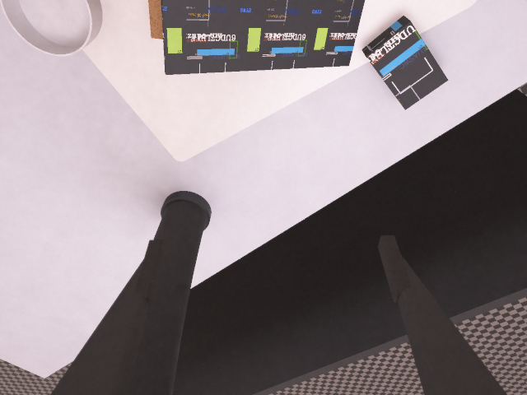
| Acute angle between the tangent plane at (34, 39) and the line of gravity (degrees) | 2 |
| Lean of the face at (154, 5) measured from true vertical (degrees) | 90 |
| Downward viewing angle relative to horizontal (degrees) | 53 |
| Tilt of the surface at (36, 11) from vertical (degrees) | 90 |
